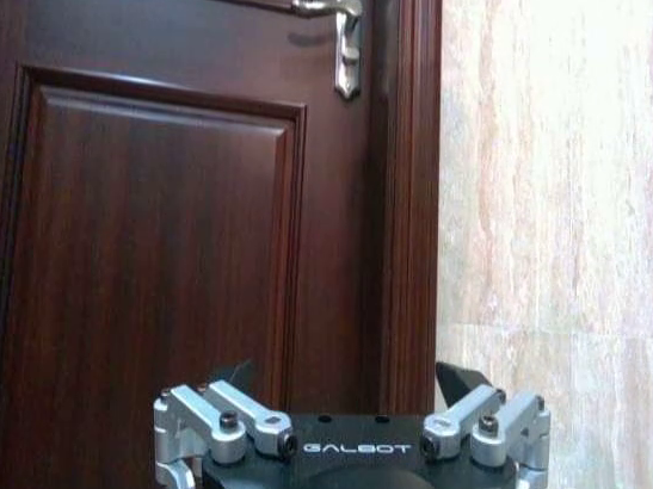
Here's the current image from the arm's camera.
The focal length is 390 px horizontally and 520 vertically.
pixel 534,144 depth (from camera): 616 mm
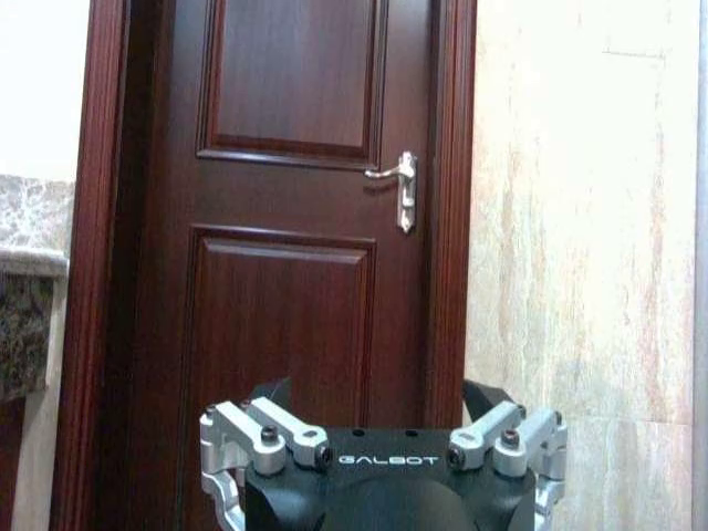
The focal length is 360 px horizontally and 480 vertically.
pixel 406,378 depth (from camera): 843 mm
